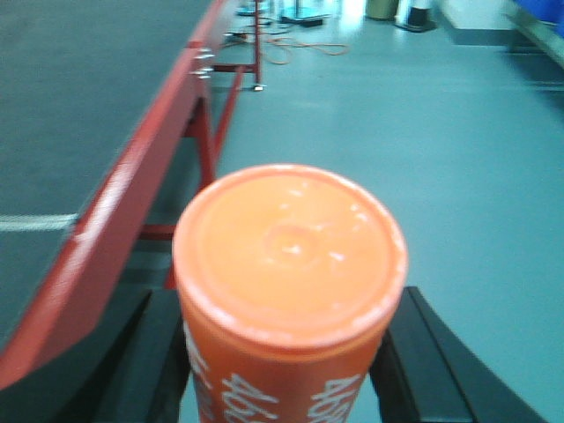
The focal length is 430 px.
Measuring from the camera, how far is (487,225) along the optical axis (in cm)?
165.5

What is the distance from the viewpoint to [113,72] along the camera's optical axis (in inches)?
37.23

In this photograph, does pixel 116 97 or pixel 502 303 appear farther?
pixel 502 303

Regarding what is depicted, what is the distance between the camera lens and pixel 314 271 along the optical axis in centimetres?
8.9

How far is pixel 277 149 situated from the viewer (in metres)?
2.061

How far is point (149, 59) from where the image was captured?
99.6cm

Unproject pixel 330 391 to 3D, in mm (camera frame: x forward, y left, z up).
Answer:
(89, -12, -40)

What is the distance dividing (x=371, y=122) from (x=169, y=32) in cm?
135.2

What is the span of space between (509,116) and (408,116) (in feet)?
1.675

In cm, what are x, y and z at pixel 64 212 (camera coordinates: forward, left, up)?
(61.0, 28.8, -2.8)

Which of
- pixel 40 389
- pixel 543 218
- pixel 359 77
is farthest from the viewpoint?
pixel 359 77

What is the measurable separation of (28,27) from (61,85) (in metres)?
0.414

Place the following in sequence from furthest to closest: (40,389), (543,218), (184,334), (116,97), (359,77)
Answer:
(359,77) → (543,218) → (116,97) → (184,334) → (40,389)

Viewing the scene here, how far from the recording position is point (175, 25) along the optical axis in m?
1.168

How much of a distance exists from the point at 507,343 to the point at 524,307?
0.530 feet

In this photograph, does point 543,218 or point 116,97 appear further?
point 543,218

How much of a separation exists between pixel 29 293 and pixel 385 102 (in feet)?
7.142

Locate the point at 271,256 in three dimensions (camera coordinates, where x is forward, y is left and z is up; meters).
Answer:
(0.091, 0.000, -0.013)

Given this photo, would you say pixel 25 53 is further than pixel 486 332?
No

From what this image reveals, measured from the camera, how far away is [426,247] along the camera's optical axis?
157.2 cm

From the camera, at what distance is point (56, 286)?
0.511 m

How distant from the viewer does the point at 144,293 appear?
0.362 ft

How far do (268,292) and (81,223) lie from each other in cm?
57.1
